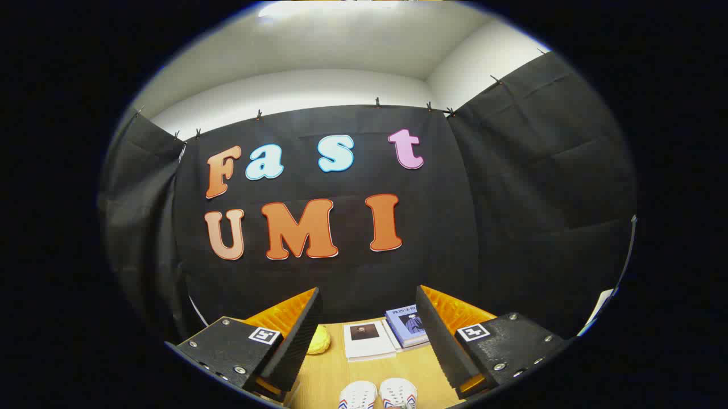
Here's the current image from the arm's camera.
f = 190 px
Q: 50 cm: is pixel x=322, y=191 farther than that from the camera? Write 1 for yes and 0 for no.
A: 1
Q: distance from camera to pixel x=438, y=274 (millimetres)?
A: That's 874 mm.
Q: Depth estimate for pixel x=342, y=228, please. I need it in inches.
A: 33.7 in.
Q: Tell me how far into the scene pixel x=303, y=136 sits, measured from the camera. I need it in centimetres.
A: About 91.3 cm from the camera.
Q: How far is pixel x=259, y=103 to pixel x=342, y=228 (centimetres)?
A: About 141.0 cm apart.
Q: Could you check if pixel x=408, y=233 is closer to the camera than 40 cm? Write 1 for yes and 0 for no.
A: 0
